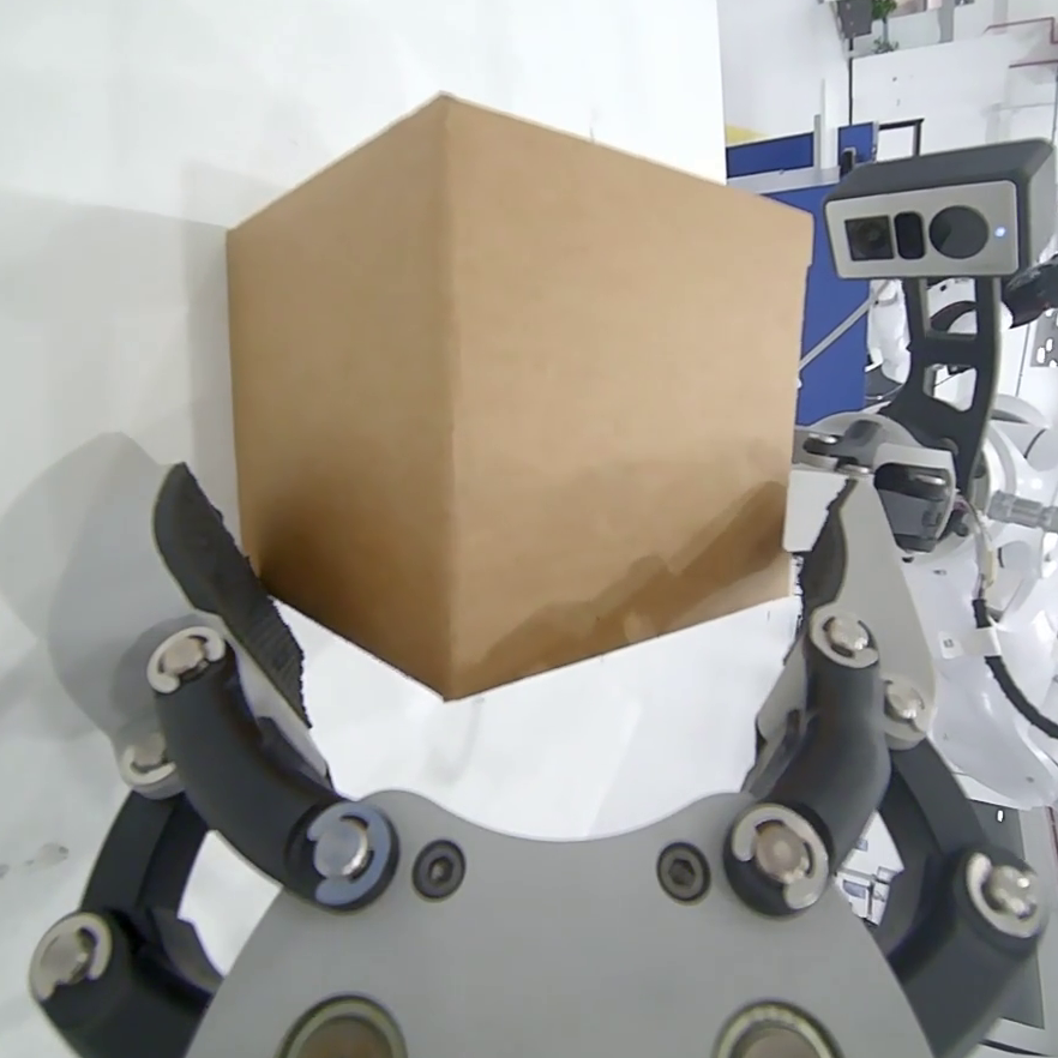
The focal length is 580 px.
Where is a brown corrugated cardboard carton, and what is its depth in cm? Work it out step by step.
Location: (518, 353)
Opposite edges: (490, 687), (526, 123)
Size in the image = sqrt((526 - 490)^2 + (687 - 123)^2) = 565 px
Real size: about 8.5 cm
Distance = focal length * real size / size in the image = 580 * 8.5 / 565 = 8.7 cm
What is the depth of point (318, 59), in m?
0.141
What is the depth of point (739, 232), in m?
0.111
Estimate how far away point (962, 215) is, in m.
0.175
